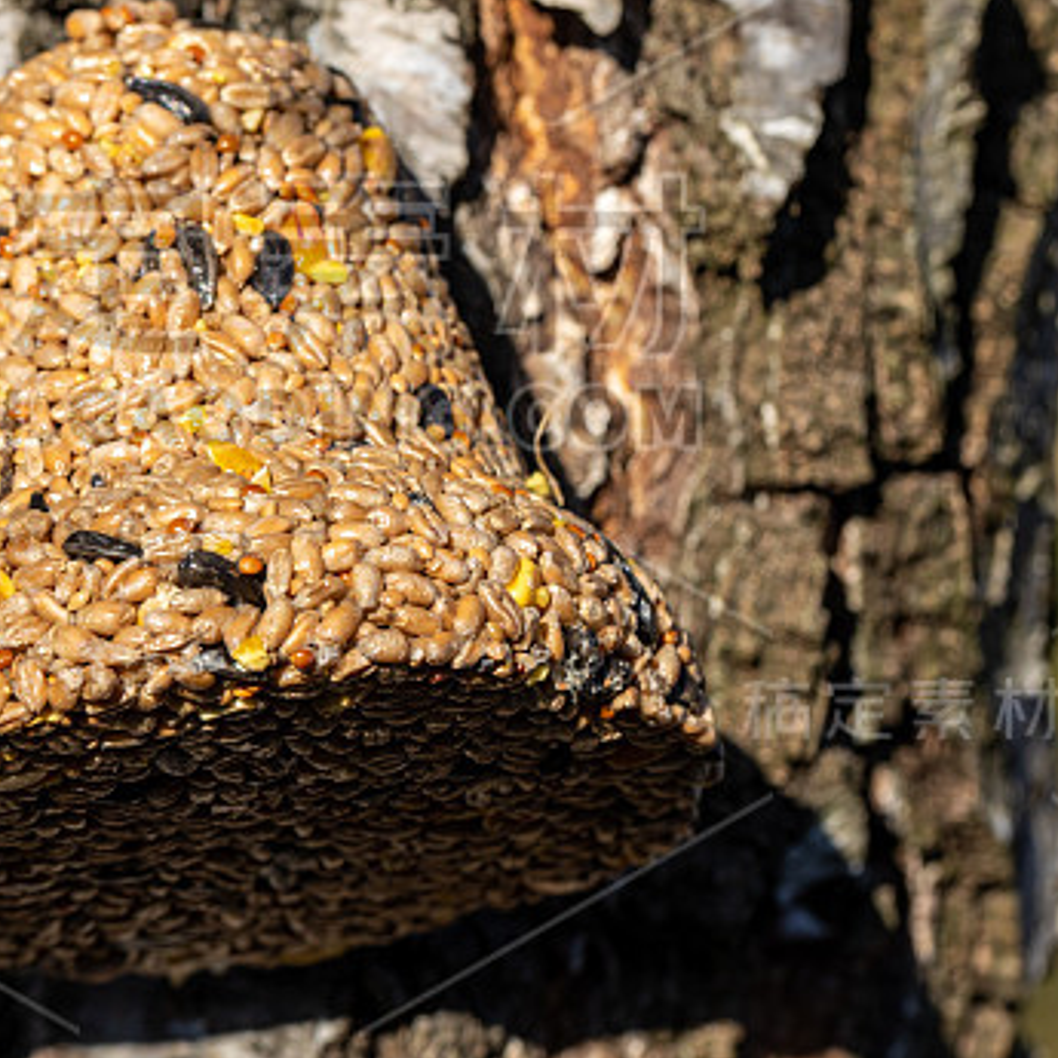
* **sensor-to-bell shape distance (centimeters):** 39.3
